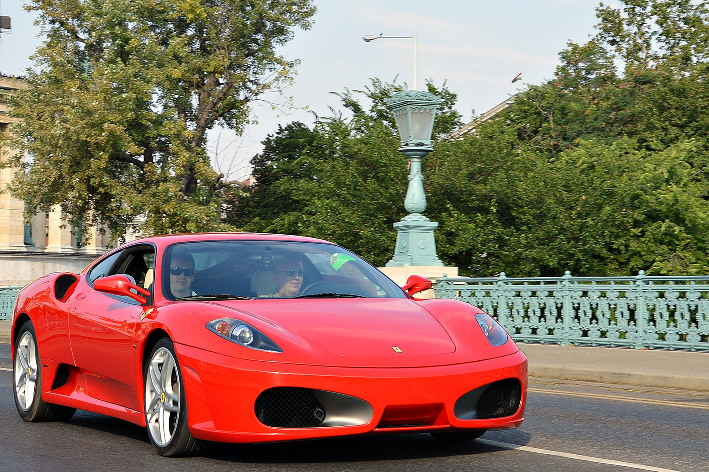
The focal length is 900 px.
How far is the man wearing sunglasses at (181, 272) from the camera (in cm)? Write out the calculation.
Edge pixels: (181, 252), (183, 297)
Real span ≈ 29.0 cm
Span in pixels = √((183 - 181)² + (297 - 252)²) = 45 px
Distance = focal length · real span / span in pixels = 900 · 29.0 / 45 = 580.0 cm
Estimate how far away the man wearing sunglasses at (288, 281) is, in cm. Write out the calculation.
Edge pixels: (288, 259), (288, 296)
Real span ≈ 25.1 cm
Span in pixels = 296 - 259 = 37 px
Distance = focal length · real span / span in pixels = 900 · 25.1 / 37 = 610.5 cm
